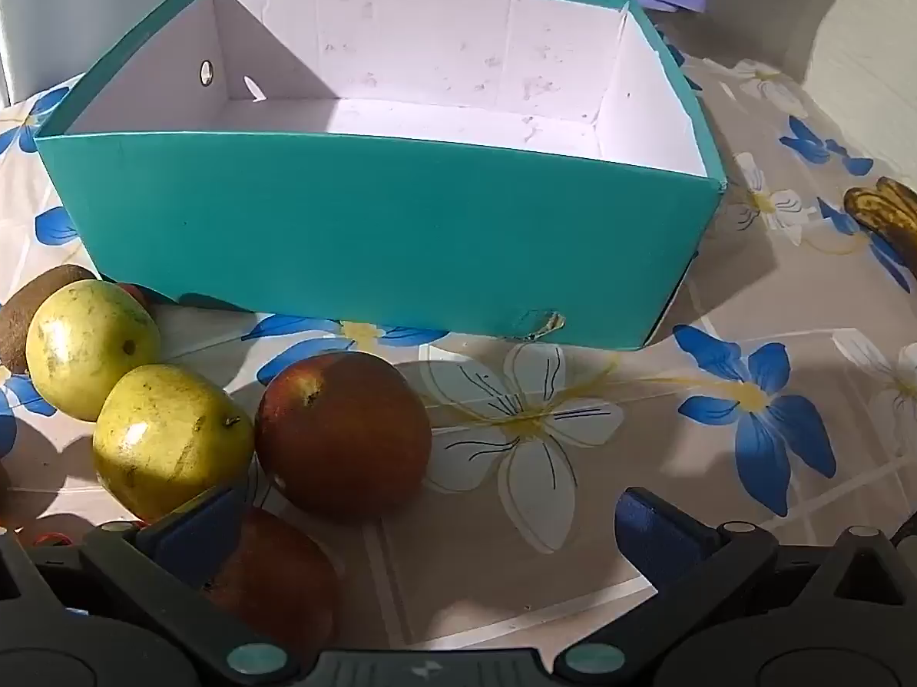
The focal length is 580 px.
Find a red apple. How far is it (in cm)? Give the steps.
Position in the image: (343, 432)
Endpoints: (256, 436), (431, 436)
Size in the image = 431 - 256 = 175 px
True size ~ 6.3 cm
Distance = focal length * true size / size in the image = 580 * 6.3 / 175 = 20.9 cm
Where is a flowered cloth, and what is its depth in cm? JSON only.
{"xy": [796, 397], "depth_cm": 26.4}
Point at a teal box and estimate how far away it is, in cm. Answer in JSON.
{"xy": [467, 151], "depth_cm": 18.7}
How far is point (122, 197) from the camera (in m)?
0.22
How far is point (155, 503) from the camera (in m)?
0.18
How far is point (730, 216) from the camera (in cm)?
34.2
